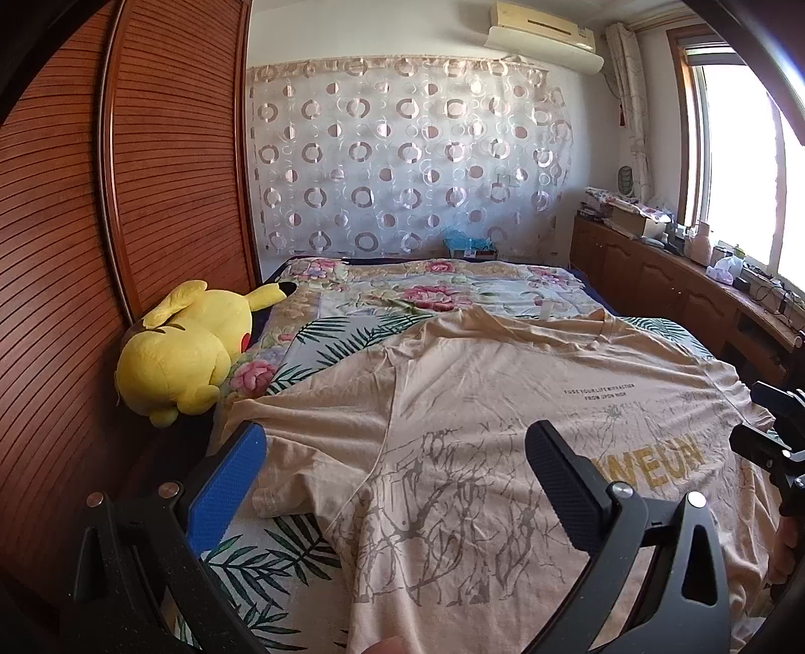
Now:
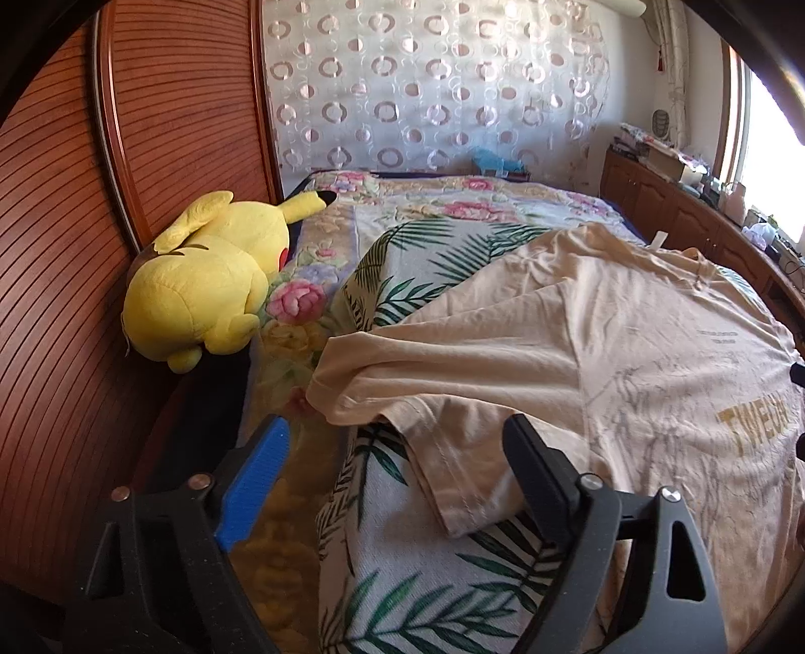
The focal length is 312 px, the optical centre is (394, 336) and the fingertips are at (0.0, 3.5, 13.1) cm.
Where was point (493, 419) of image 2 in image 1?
[303, 454]
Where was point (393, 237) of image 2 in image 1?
[300, 333]
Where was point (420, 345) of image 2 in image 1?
[278, 409]
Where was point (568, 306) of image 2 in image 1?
[399, 383]
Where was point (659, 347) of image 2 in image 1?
[496, 411]
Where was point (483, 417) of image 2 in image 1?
[296, 452]
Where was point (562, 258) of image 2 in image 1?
[428, 342]
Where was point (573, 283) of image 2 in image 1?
[413, 364]
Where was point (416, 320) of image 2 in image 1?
[285, 393]
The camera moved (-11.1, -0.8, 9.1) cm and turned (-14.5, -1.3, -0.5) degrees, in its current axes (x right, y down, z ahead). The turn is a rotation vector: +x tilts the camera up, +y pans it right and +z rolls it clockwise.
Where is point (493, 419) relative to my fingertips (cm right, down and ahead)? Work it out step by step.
Match in image 1: (303, 454)
Lens distortion: too large to triangulate
Depth by eye: about 13.6 cm
Right of the camera: about 4.6 cm
Down from the camera: about 3.8 cm
From the fingertips = (right, down, depth) - fingertips = (4.6, 3.8, 13.6) - (0.0, 3.5, 13.1) = (4.6, 0.3, 0.5) cm
Between the fingers? maybe
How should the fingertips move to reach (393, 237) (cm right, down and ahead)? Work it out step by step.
Match in image 1: (300, 333)
Lens distortion: small
With the camera's turn undone = (300, 333) rotated by (14.5, 1.3, 0.5) degrees = (305, 252)
Disparity in x = 305 - 393 = -88 px
Pixels from centre = 305 - 394 = -89 px
Depth = (focal length * move right - pixels from centre * move ahead) / disparity = (312 * (-11.1) - (-89) * 9.1) / (-88) = (-3463.2 - (-809.9)) / (-88) = -2653.3 / (-88) = 30.2 cm
Right of the camera: about -0.1 cm
Down from the camera: about -10.0 cm
From the fingertips = (right, down, depth) - fingertips = (-0.1, -10.0, 30.2) - (0.0, 3.5, 13.1) = (-0.1, -13.5, 17.1) cm
Between the fingers? no
